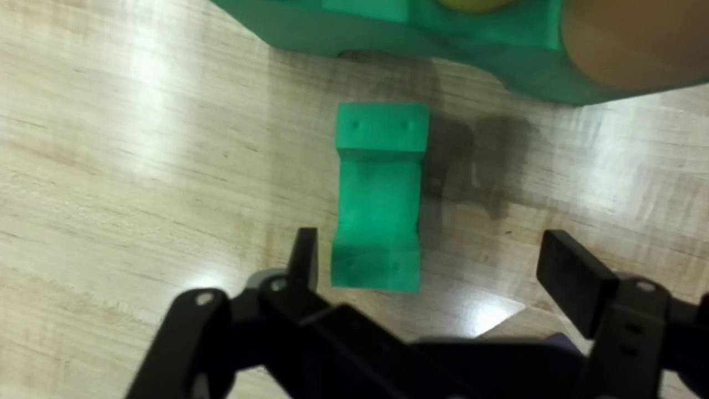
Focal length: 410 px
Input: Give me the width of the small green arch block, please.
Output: about 3.6 cm
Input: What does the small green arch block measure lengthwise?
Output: about 7.6 cm
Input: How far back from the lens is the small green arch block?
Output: about 18.0 cm
